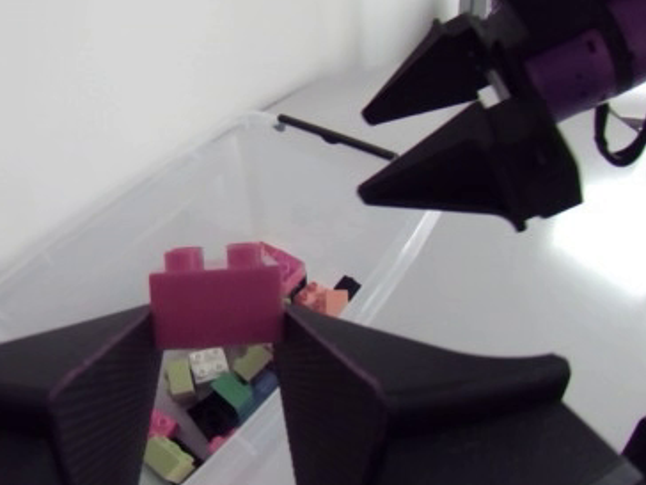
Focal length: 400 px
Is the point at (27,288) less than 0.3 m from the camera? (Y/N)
Y.
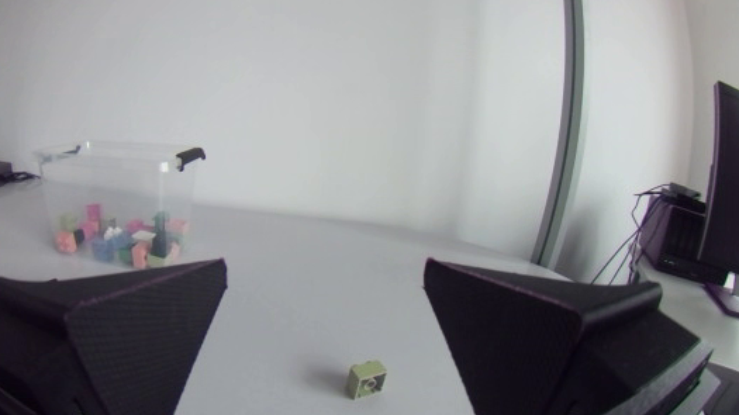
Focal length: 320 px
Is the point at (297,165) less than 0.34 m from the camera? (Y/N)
N.
